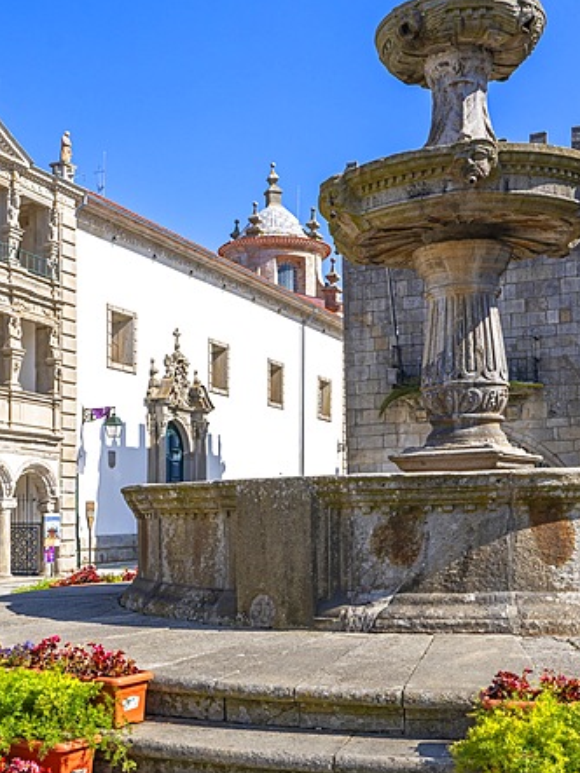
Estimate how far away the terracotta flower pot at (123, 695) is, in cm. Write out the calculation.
Edge pixels: (123, 674), (123, 728)
Real size ≈ 26.9 cm
Apparent size = 728 - 674 = 54 px
Focal length ≈ 1060 px
Depth = focal length * real size / apparent size = 1060 * 26.9 / 54 = 528.0 cm
